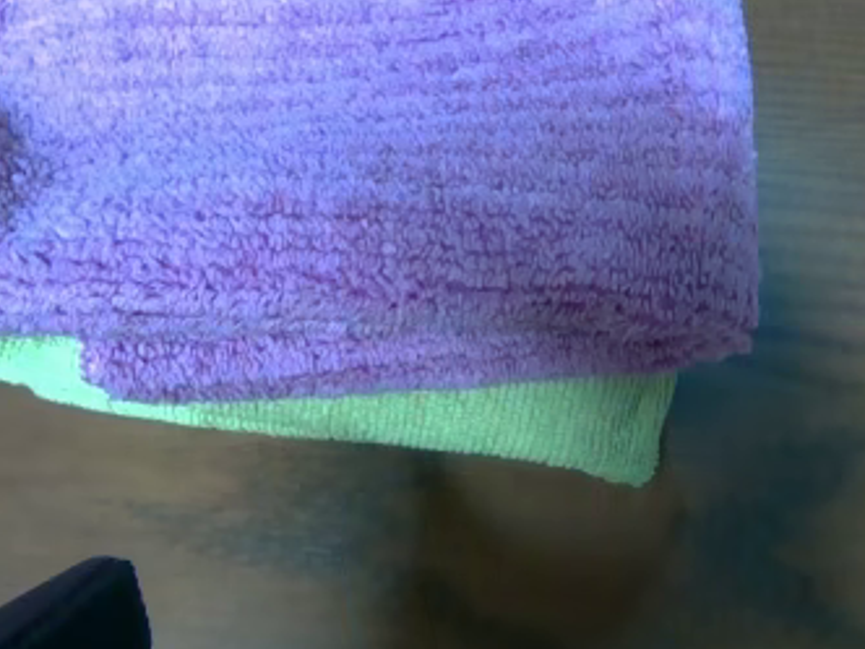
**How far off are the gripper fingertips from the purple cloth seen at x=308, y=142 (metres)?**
0.089 metres

